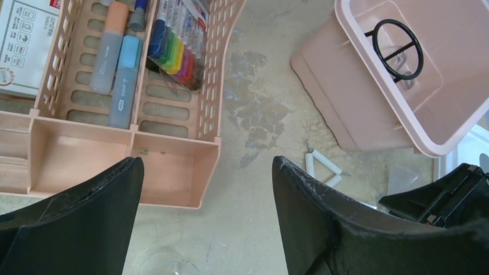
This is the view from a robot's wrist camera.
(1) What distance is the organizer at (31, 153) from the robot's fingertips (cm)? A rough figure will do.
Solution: About 18cm.
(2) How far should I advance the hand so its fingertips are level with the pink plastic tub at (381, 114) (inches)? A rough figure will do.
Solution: I'd say 6in.
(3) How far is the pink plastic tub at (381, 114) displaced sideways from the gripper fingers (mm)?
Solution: About 197mm right, I think.
